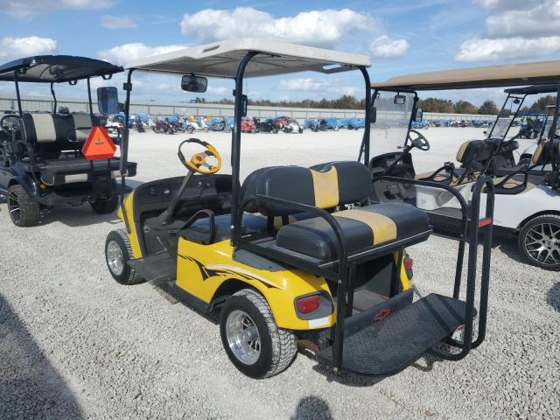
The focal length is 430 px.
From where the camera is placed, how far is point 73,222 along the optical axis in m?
6.29

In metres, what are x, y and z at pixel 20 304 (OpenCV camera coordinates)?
(-2.20, 0.80, 3.67)

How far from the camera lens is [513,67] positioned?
5258mm

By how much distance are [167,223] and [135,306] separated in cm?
75

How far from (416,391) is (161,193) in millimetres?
2672

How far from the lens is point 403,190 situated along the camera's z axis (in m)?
6.28

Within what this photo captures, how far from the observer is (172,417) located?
93.1 inches

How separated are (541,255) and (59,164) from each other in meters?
6.38

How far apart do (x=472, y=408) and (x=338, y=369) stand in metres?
0.89

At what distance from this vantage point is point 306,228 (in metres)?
2.42

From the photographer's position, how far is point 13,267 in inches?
178

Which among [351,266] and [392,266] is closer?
[351,266]

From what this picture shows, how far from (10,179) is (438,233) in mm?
6041

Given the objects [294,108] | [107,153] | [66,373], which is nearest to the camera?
[66,373]

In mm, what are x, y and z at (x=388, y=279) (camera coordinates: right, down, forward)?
(767, 490, 3049)

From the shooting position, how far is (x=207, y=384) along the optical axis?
264cm

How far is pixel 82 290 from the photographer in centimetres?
397

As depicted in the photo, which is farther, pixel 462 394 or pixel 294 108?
pixel 294 108

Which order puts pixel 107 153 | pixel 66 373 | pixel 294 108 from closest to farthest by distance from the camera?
pixel 66 373 → pixel 107 153 → pixel 294 108

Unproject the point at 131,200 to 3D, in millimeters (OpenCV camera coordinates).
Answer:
(-1314, -81, 3834)

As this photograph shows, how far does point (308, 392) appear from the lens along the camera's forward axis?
257 centimetres

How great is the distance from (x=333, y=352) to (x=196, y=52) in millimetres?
1949

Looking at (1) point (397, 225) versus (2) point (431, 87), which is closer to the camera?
(1) point (397, 225)
